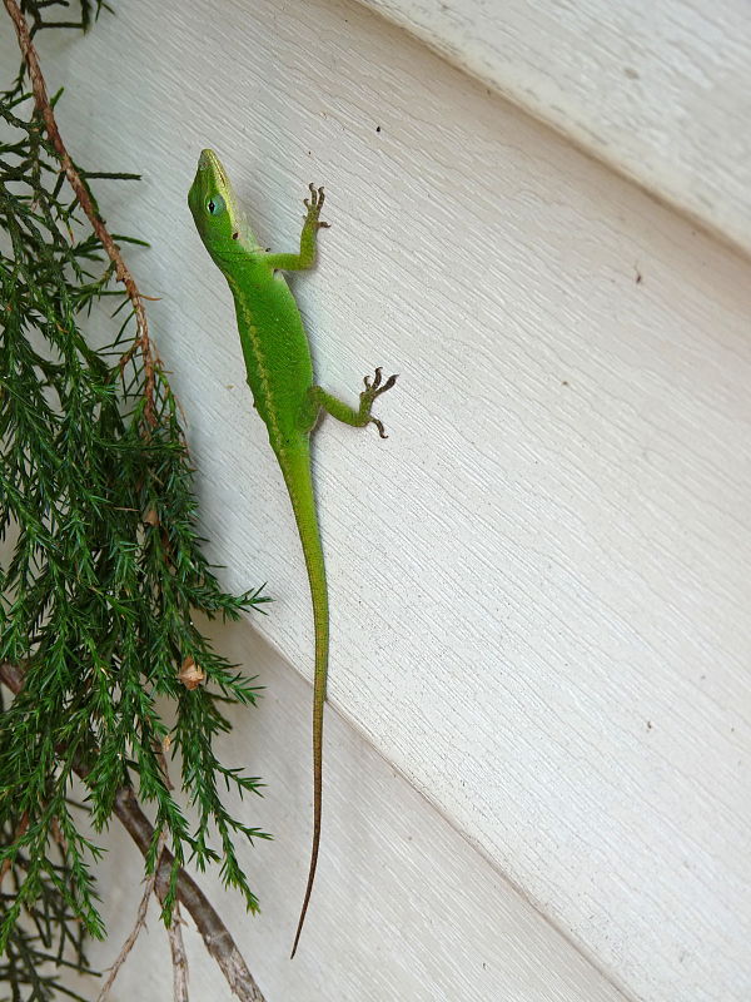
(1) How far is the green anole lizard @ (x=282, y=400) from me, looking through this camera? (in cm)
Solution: Around 29.8 cm
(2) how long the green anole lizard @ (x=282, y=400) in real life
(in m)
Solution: Around 0.163 m
